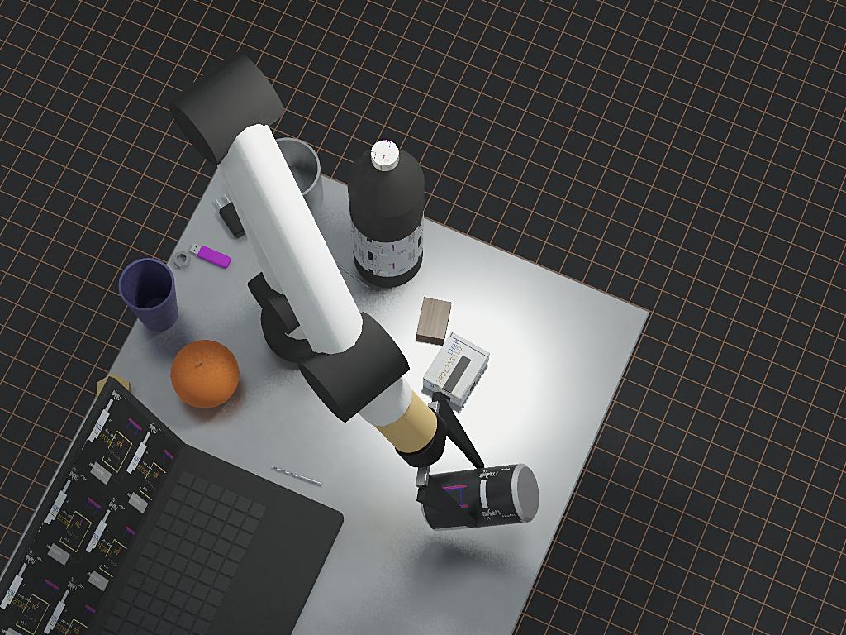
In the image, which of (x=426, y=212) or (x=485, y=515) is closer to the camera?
(x=485, y=515)

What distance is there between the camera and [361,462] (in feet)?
6.685

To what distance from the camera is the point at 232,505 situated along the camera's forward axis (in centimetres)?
200.6

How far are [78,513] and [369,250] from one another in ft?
1.505

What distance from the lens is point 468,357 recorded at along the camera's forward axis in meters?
2.047

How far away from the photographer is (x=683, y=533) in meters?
2.671

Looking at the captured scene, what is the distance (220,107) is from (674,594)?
1.356 meters

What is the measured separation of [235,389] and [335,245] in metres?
0.235

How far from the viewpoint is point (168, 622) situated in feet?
6.434

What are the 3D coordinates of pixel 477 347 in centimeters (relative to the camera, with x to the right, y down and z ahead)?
(6.6, 3.7, 205.2)

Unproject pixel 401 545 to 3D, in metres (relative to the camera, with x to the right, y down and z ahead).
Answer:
(-0.025, 0.272, 2.005)

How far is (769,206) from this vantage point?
2856mm

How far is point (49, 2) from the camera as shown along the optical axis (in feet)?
9.752

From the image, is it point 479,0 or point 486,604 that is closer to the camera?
point 486,604

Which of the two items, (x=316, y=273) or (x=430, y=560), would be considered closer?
(x=316, y=273)

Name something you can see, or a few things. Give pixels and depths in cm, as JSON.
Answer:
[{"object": "can", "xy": [487, 496], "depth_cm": 186.1}, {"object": "nut", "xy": [178, 256], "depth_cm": 211.8}]

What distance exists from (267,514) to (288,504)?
2.8cm

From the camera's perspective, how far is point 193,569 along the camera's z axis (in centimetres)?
198.1
